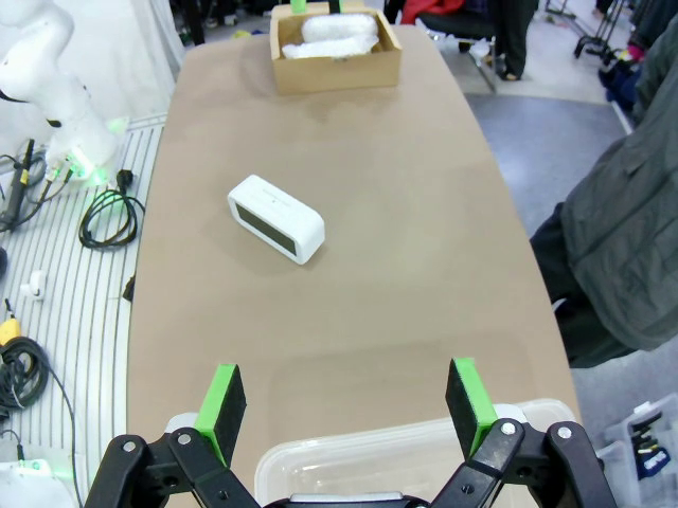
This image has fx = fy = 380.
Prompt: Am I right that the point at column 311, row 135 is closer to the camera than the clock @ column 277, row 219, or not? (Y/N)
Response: N

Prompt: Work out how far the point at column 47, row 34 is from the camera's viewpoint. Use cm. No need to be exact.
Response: about 49 cm

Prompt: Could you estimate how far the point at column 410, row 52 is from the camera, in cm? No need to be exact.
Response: about 79 cm

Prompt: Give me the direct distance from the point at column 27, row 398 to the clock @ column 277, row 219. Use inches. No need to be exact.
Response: about 24 in

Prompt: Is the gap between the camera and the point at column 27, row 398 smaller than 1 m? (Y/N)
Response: Y

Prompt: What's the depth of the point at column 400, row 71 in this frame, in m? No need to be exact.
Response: about 0.75 m

